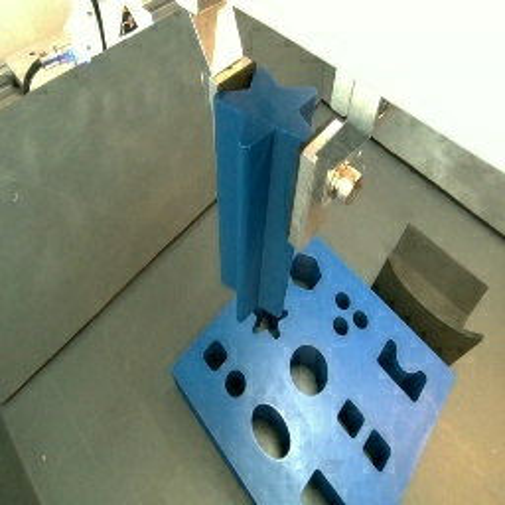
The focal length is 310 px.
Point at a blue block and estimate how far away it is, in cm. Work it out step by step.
Position in the image: (375, 399)
Opposite edges: (239, 477), (398, 318)
Size in pixels = √((398 − 239)² + (477 − 318)²) = 225 px
Physical size ≈ 22.9 cm
Depth = focal length × physical size ÷ size in pixels = 310 × 22.9 ÷ 225 = 31.6 cm
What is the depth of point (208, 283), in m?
0.44
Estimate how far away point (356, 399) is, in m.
0.33
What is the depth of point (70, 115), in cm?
36.3
